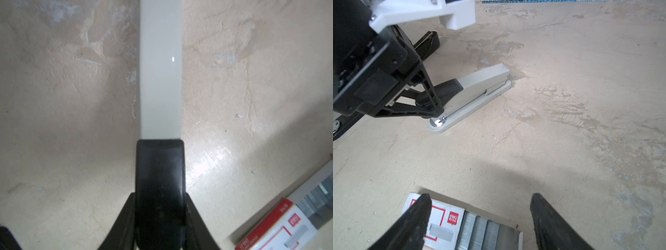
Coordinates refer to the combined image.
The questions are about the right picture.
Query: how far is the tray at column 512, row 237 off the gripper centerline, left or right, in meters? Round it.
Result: 0.03 meters right
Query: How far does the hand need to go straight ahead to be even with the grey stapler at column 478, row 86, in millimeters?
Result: Approximately 145 millimeters
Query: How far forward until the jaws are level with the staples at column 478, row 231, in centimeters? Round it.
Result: Approximately 2 centimeters
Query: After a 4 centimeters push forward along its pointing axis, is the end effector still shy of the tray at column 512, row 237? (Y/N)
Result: N
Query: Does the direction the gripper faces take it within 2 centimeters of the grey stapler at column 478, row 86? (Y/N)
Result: N
